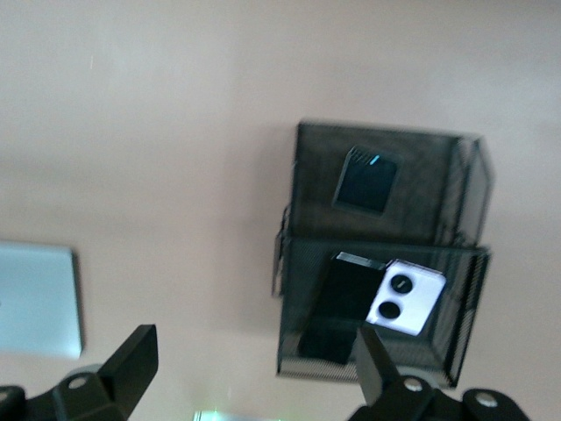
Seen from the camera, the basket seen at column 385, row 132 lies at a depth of 20.3 inches.
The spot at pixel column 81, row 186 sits 21.7 inches from the camera.
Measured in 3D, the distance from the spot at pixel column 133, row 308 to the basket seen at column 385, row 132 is 20.7 inches.
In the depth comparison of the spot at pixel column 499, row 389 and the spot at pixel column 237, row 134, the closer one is the spot at pixel column 237, row 134.
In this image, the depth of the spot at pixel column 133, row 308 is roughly 23.9 inches.
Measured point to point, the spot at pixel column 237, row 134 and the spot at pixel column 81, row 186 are 10.7 inches apart.
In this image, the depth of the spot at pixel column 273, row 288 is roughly 23.0 inches.
